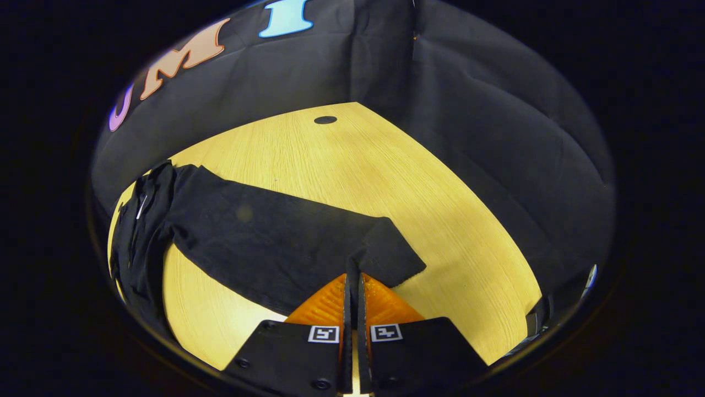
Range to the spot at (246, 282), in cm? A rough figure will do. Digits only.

14

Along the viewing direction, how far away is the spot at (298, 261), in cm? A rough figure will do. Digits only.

16

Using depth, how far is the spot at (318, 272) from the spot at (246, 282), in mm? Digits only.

72

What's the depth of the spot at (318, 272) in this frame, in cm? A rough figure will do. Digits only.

15

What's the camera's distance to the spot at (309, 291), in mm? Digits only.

140

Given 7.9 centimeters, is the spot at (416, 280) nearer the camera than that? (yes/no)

no

